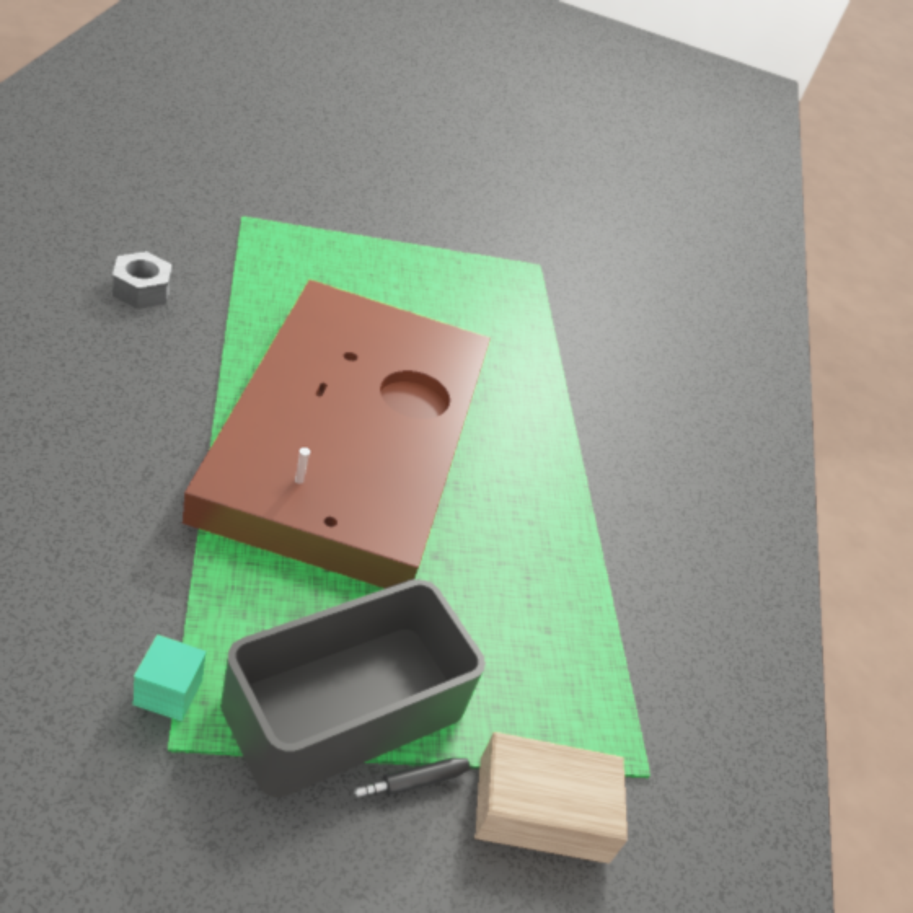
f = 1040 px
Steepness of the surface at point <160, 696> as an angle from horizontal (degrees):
90
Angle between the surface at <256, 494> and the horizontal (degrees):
0
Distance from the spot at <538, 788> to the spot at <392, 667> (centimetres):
9.2
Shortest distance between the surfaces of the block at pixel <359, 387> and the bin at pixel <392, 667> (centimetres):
1.9
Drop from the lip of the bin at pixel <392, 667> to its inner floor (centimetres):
3.5
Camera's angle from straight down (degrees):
47
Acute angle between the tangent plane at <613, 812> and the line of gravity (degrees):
90
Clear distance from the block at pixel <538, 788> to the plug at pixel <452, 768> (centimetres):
0.5
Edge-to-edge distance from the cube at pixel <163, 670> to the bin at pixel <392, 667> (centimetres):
1.1
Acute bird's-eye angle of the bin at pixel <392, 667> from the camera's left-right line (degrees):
32
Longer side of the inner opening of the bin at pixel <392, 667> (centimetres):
9.8
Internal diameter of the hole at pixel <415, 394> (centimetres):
4.2
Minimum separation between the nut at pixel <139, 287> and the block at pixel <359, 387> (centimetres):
7.8
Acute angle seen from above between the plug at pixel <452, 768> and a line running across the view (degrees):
22
